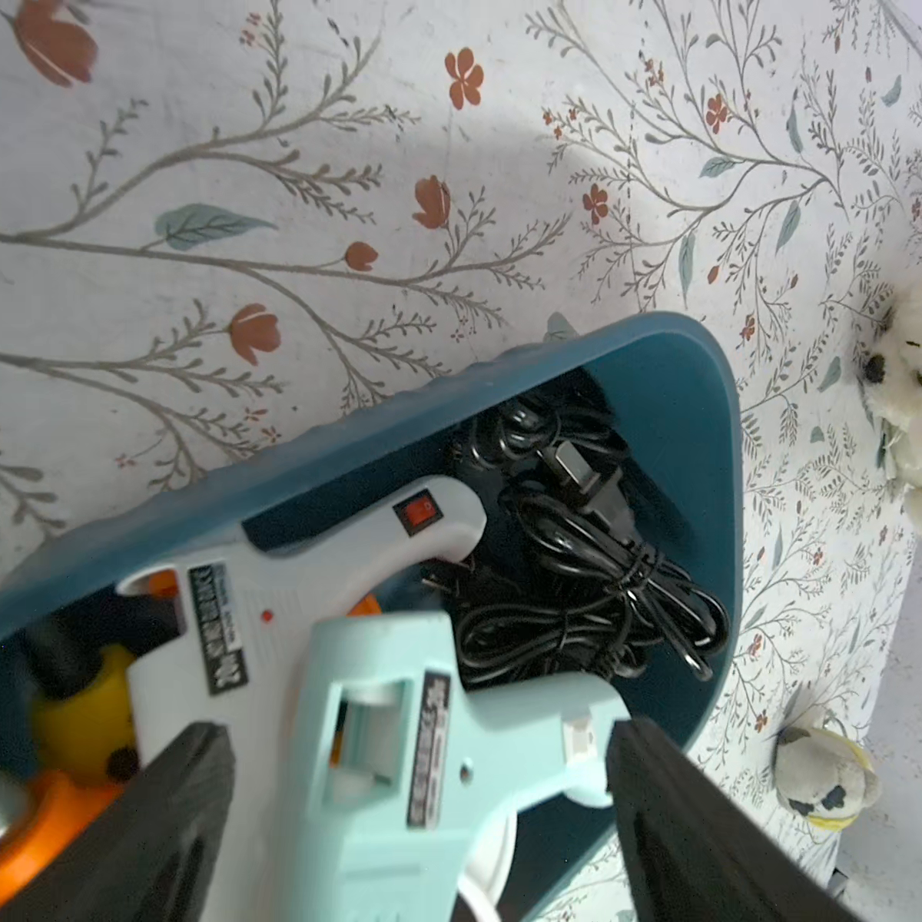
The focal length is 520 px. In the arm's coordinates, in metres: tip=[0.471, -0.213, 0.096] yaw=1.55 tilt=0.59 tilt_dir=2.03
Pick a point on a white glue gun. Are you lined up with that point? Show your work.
White glue gun: pixel (225, 677)
Spot straight below the gripper: (400, 706)
Offset right in the picture ≈ -0.029 m
Offset up in the picture ≈ 0.000 m
Picture right, in the arm's axes = (cos(yaw), sin(yaw)) = (cos(1.55), sin(1.55)) = (0.021, 1.000)
Picture up, in the arm's axes = (-sin(yaw), cos(yaw)) = (-1.000, 0.021)
Move = offset right × picture right + offset up × picture up = -0.029 × (0.021, 1.000) + 0.000 × (-1.000, 0.021) = (-0.001, -0.029) m
Goal = tip + move = (0.471, -0.213) + (-0.001, -0.029) = (0.470, -0.242) m
Distance to move = √((-0.001)² + (-0.029)²) = 0.029 m
Lined up (within 0.02 m)? 0.029 ≥ 0.02, so no
